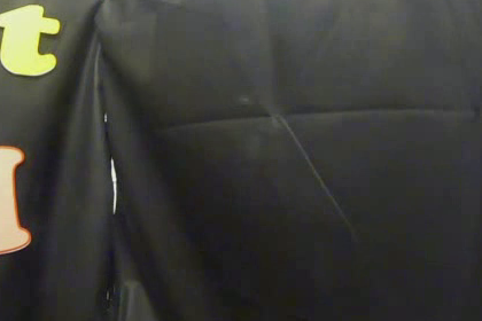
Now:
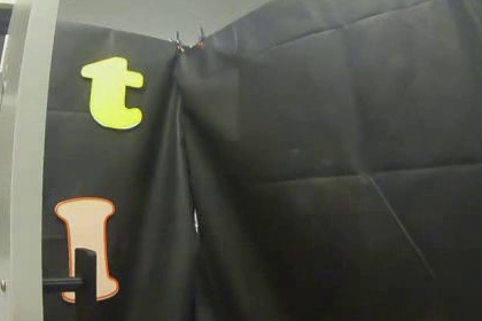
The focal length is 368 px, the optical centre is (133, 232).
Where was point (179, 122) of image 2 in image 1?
[98, 67]
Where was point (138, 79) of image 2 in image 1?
[54, 26]
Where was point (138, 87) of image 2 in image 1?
[53, 34]
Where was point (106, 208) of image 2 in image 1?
[15, 156]
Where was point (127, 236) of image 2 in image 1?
[40, 185]
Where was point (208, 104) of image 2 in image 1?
[125, 49]
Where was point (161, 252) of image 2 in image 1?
[76, 203]
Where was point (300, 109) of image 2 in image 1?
[213, 50]
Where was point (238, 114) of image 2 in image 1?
[152, 57]
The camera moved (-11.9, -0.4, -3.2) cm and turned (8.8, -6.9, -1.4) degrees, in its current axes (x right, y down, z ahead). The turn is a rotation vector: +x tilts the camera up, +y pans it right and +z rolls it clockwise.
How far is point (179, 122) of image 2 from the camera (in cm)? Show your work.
In image 1: (98, 67)
Lens distortion: too large to triangulate
Estimated depth ≈ 114.7 cm
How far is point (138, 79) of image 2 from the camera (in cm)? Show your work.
In image 1: (54, 26)
Lens distortion: too large to triangulate
Estimated depth ≈ 111.8 cm
